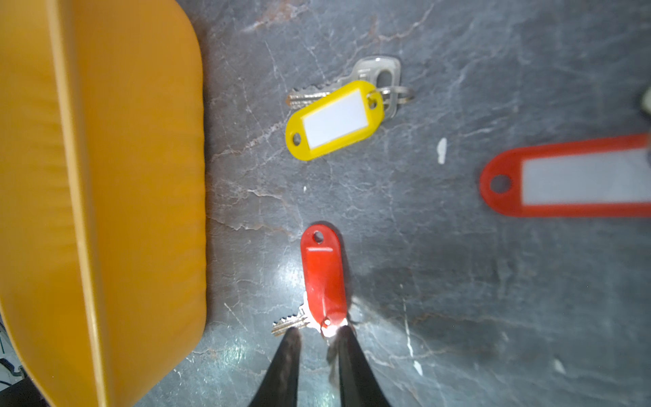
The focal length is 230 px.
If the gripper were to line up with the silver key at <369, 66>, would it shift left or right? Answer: right
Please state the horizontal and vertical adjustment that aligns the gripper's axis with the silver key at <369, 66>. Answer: right by 1.9 centimeters, then up by 9.2 centimeters
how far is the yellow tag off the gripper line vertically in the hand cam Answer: up by 7.4 centimeters
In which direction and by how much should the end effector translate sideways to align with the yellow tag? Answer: right by 0.9 centimeters
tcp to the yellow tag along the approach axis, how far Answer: about 4.0 centimeters
